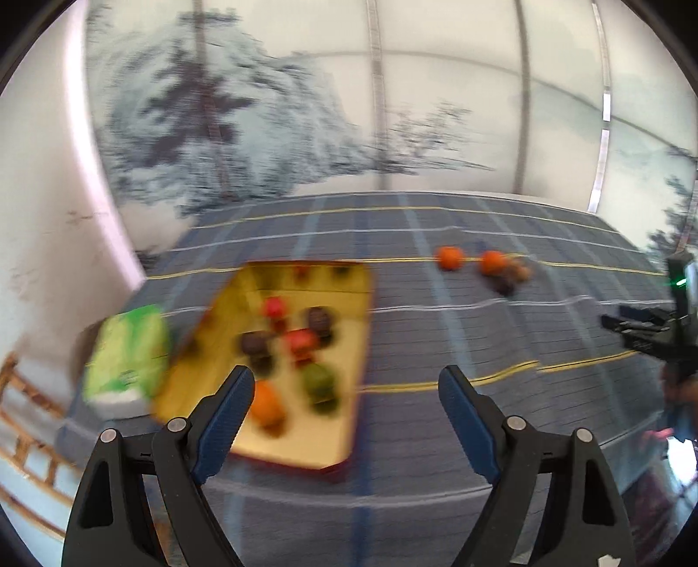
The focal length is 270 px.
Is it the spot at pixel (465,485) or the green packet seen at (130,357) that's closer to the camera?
the spot at pixel (465,485)

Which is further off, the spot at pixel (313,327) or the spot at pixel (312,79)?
the spot at pixel (312,79)

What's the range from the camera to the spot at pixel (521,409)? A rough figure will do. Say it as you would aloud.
eight inches

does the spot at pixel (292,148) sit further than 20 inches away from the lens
yes

